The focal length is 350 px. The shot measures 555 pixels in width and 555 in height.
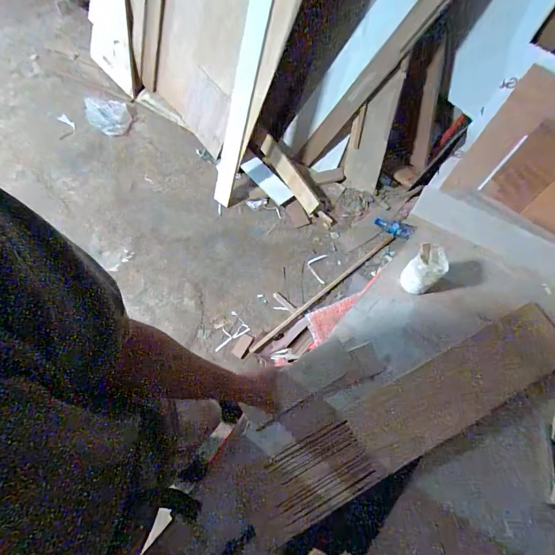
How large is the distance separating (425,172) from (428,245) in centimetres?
113.0

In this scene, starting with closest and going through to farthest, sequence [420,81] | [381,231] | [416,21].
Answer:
[416,21]
[420,81]
[381,231]

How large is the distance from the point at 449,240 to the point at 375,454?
494mm

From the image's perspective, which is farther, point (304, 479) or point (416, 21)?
point (416, 21)

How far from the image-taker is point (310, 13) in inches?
51.00

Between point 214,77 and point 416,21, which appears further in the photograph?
point 214,77

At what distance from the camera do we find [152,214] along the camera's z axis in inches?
70.42

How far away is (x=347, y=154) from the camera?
1749 mm

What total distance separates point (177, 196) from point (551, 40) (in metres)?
1.593

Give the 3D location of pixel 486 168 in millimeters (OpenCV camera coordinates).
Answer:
(776, -404, 1347)

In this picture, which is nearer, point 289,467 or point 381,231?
point 289,467

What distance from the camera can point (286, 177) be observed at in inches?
70.21

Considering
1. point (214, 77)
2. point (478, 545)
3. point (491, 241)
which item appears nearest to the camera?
point (478, 545)

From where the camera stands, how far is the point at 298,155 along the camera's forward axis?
1.831 m

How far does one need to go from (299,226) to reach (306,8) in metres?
0.824

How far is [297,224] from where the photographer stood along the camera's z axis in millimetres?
1706

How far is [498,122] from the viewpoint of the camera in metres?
1.276

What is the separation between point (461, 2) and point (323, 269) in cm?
106.2

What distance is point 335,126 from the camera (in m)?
1.672

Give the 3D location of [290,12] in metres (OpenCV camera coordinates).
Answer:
(0.045, -0.988, 1.346)

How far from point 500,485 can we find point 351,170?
1488mm

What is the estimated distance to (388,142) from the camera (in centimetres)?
165.1

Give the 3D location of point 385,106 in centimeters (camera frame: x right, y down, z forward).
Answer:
(45.7, -72.9, 153.8)
